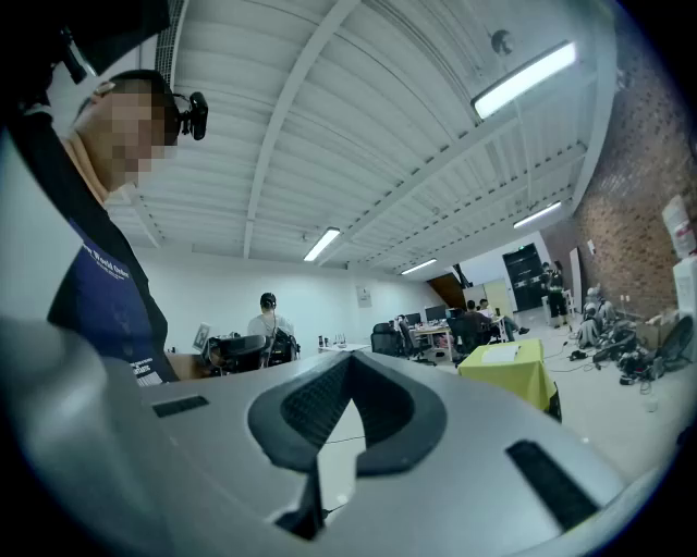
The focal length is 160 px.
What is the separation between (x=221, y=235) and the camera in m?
2.606

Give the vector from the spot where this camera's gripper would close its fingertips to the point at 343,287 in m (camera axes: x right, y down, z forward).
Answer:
(-0.149, 0.317, 4.333)

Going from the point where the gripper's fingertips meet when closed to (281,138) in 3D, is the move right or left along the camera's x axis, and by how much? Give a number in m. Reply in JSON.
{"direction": "left", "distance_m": 0.680}

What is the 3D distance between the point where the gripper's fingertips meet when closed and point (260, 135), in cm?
203.1

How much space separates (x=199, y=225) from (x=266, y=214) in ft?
4.217

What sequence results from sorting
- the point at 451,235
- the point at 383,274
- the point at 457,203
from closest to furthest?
the point at 457,203 < the point at 451,235 < the point at 383,274

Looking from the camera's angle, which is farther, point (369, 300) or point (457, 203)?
point (369, 300)

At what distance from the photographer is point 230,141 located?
119.1 centimetres

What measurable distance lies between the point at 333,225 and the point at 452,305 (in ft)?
20.426

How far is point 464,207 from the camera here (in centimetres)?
267.0

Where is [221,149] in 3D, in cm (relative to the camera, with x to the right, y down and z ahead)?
(-136.9, -133.9, 123.4)

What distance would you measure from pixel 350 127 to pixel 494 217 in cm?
382.4

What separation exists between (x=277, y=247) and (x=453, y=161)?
3.501m

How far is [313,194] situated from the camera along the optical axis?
216.2 cm

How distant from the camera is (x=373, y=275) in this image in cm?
509.2

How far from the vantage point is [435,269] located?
213.04 inches

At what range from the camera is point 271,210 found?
2334 millimetres

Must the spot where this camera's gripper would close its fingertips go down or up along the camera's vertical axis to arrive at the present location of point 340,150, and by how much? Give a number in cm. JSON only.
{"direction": "up", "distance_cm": 141.9}

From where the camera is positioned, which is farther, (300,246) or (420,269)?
(420,269)

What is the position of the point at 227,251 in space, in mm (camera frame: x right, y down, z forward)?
(-2681, -491, 3103)

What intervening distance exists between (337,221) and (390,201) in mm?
1020

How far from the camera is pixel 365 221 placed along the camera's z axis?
8.961ft

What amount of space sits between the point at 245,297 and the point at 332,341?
7.239ft

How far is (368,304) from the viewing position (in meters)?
4.626

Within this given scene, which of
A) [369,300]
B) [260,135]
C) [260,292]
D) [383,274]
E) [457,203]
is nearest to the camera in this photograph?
[260,135]

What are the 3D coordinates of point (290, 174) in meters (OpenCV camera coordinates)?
(-0.727, -1.229, 1.778)

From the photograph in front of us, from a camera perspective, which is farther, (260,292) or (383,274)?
(383,274)
